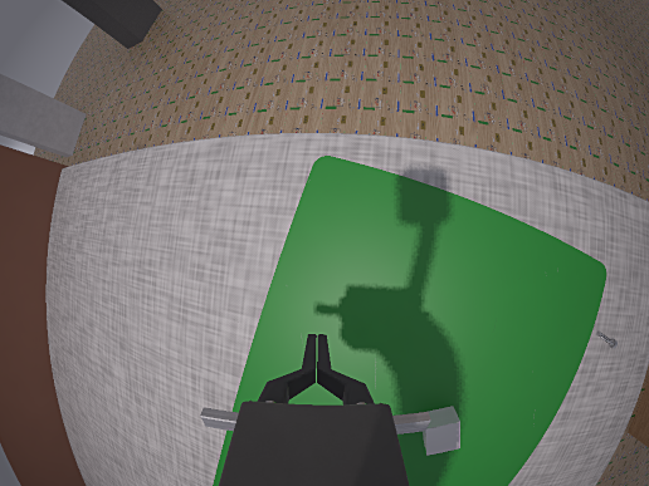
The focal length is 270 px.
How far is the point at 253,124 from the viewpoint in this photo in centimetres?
114.8

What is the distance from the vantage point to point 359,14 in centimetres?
110.8

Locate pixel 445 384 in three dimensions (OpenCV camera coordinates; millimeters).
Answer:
(122, 140, 225)

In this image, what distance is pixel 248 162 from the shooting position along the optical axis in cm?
29.6

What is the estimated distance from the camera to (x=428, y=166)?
0.831 feet

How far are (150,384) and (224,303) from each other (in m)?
0.201

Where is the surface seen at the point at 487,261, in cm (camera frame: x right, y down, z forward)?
(15.8, 1.7, 23.0)

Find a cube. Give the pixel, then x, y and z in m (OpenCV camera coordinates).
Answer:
(442,431), at (0.109, 0.171, 0.190)

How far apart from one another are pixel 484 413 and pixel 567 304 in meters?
0.148

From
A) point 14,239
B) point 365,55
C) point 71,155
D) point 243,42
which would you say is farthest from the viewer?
point 71,155

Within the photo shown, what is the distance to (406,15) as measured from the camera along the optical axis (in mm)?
1052

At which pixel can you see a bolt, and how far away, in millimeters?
(608, 340), 176 millimeters

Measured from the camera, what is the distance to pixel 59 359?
37.5cm

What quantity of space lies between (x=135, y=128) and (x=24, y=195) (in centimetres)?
134.0

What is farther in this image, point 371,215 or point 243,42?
point 243,42

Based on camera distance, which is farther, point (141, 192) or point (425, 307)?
point (141, 192)

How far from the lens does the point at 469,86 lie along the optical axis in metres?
0.955

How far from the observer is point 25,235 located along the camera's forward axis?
344 millimetres

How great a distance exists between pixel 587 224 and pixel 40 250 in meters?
0.992
